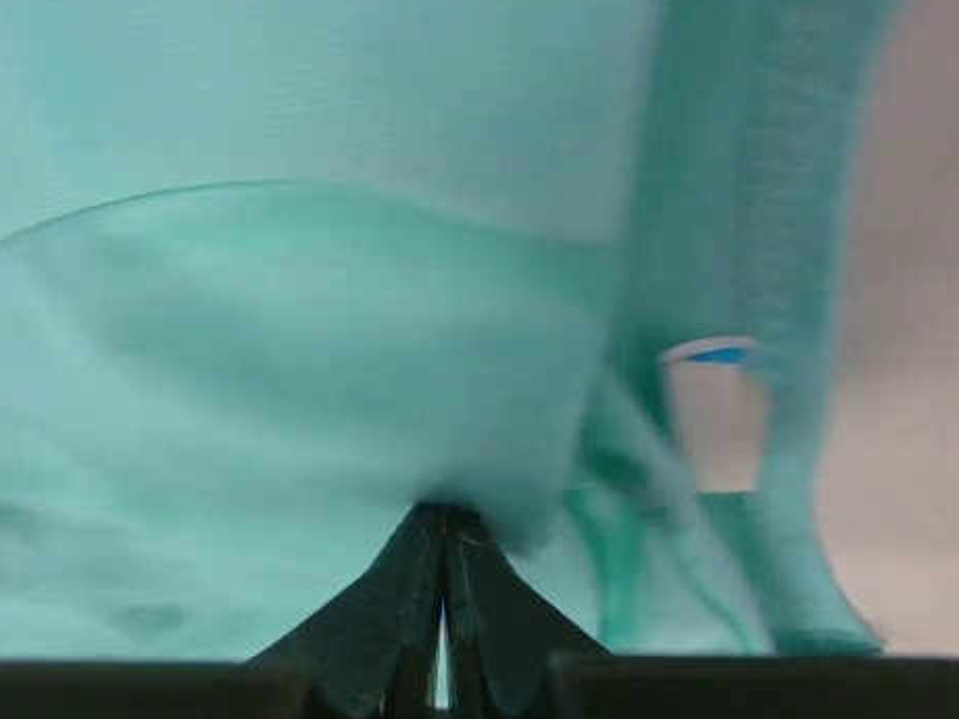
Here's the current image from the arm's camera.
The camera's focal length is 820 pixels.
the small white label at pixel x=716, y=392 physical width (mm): 16
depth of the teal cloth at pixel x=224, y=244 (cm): 13.3
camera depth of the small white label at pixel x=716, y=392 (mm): 141
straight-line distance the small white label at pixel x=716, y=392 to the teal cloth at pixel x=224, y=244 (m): 0.086
